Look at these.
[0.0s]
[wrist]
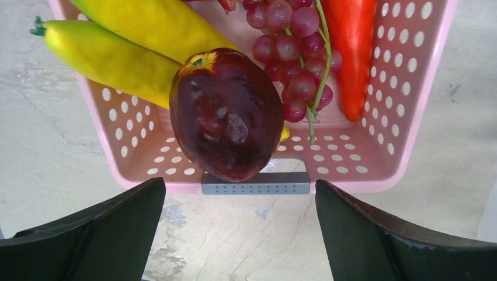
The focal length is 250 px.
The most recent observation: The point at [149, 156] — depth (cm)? Approximately 21.4 cm
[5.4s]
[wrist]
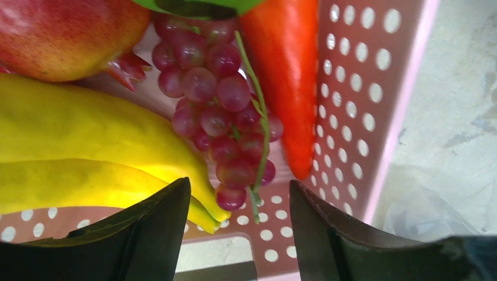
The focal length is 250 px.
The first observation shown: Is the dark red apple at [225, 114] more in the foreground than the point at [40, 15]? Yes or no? Yes
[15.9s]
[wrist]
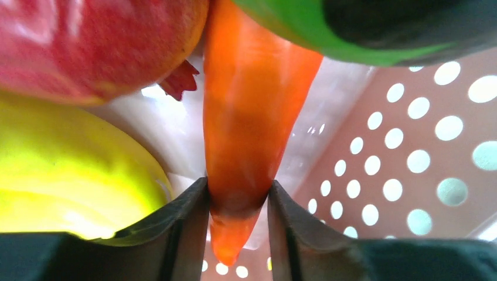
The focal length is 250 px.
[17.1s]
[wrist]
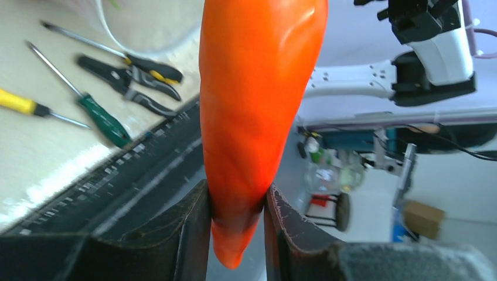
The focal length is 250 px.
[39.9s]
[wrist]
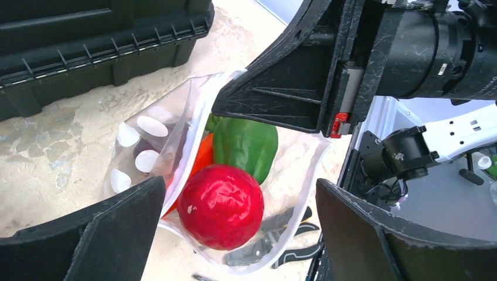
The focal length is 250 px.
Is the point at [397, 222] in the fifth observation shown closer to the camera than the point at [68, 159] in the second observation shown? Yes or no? Yes
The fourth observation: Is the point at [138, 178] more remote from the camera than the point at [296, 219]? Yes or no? Yes
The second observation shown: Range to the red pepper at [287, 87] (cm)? Approximately 14.3 cm
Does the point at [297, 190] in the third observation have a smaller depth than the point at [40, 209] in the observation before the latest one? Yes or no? Yes
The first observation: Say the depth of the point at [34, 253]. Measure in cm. Approximately 5.9 cm
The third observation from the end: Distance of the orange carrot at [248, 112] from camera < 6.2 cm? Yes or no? No
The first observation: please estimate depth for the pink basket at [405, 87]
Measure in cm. Approximately 16.2 cm
